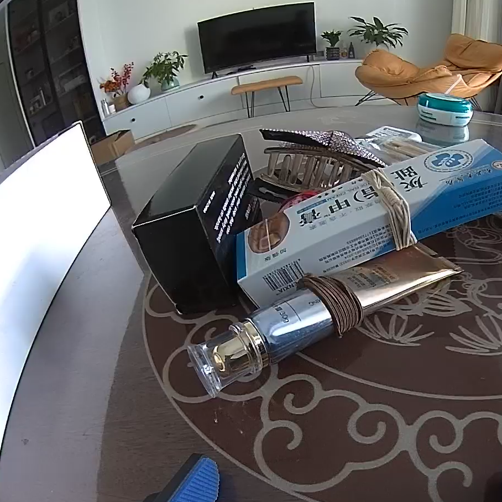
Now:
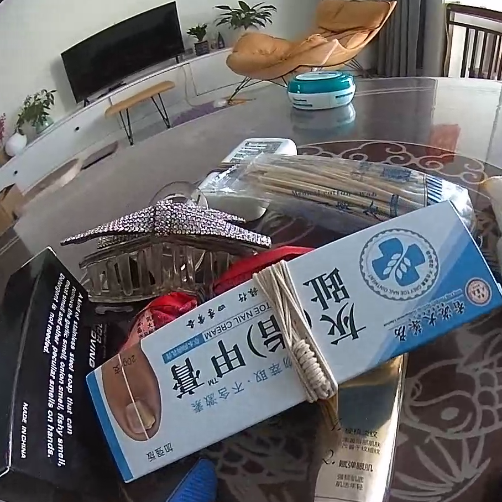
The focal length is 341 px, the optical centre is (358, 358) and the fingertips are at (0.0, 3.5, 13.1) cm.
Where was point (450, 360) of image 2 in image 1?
out of view
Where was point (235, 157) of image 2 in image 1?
[375, 134]
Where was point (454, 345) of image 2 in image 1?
out of view
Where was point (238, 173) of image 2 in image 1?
[378, 142]
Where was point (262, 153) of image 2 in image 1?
[397, 136]
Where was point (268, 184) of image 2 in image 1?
[400, 153]
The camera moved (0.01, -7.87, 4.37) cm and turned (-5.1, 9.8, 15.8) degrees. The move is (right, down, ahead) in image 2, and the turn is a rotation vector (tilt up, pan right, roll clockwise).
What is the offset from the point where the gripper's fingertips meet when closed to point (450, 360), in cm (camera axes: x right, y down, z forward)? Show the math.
Same point in image 1: out of view, so can't triangulate
Estimated depth ≈ 13.8 cm
Right of the camera = (x − centre x) × depth / focal length = (450 − 358) × 13.8 / 341 = 3.7 cm
Down from the camera = (y − centre y) × depth / focal length = (360 − 358) × 13.8 / 341 = 0.1 cm
Offset = (right, down, depth) − fingertips = (3.7, 0.1, 13.8) − (0.0, 3.5, 13.1) = (3.7, -3.4, 0.7) cm
Would closing now pinch that exact spot? no
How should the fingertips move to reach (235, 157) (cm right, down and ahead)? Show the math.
Same point in image 1: (375, 134)
Lens distortion: too large to triangulate
Estimated depth ≈ 19.2 cm
Right of the camera ≈ -8.4 cm
Down from the camera ≈ -13.7 cm
Offset = (right, down, depth) − fingertips = (-8.4, -13.7, 19.2) − (0.0, 3.5, 13.1) = (-8.4, -17.2, 6.1) cm
Would closing now pinch that exact spot? no
